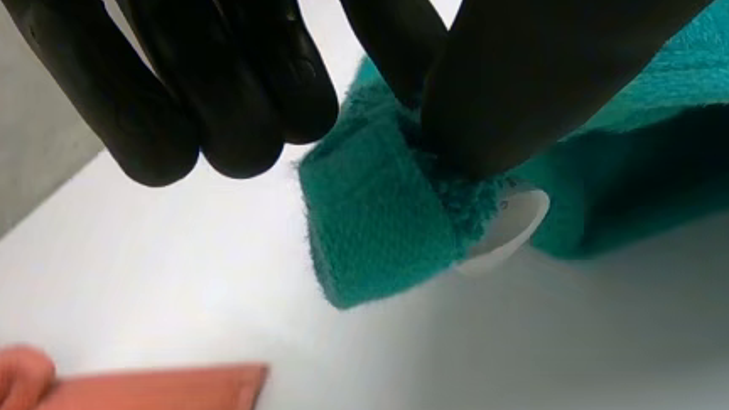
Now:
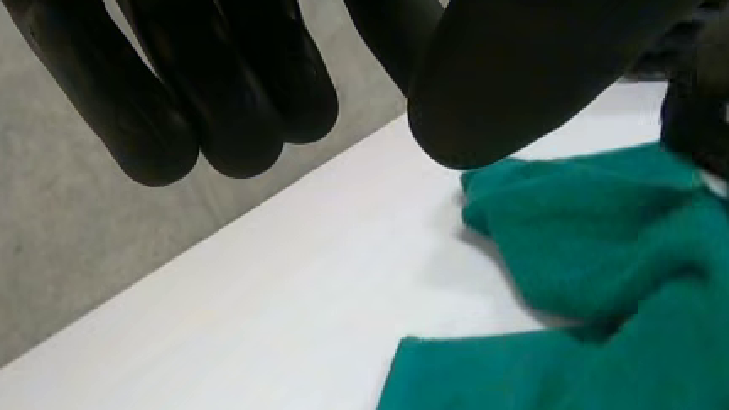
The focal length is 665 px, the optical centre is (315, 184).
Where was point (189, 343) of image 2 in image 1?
[164, 196]
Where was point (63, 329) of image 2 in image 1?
[28, 215]
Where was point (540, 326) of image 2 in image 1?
hidden
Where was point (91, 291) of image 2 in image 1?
[50, 171]
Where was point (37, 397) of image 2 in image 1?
[15, 281]
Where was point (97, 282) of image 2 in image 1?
[53, 161]
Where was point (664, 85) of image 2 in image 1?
out of view
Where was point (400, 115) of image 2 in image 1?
out of view
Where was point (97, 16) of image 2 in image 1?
on the gripper
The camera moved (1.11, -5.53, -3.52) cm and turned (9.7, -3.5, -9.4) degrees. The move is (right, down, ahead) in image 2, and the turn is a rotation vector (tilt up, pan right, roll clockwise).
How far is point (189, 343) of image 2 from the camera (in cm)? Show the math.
In image 1: (164, 196)
Lens distortion: small
Corrected for the turn = (164, 196) rotated by (-9.7, 3.5, 9.4) degrees = (195, 287)
Parallax in y = 287 − 343 = -56 px
Pixels from centre = 287 − 184 = 103 px
Depth = (focal length × move down − pixels from centre × move ahead) / parallax = (665 × (-5.53) − 103 × (-3.52)) / (-56) = (-3677.45 − (-362.56)) / (-56) = -3314.89 / (-56) = 59.2 cm
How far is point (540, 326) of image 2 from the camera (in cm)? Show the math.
In image 1: hidden, so can't triangulate
Estimated depth ≈ 43.7 cm
